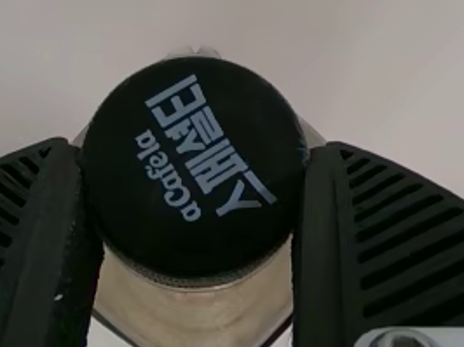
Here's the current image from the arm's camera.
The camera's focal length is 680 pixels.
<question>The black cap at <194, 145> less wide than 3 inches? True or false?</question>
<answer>True</answer>
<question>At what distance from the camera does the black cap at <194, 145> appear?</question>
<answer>11.9 centimetres</answer>
